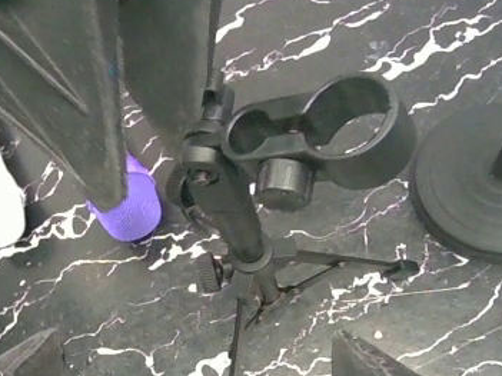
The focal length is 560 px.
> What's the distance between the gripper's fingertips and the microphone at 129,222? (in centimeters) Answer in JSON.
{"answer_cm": 24.2}
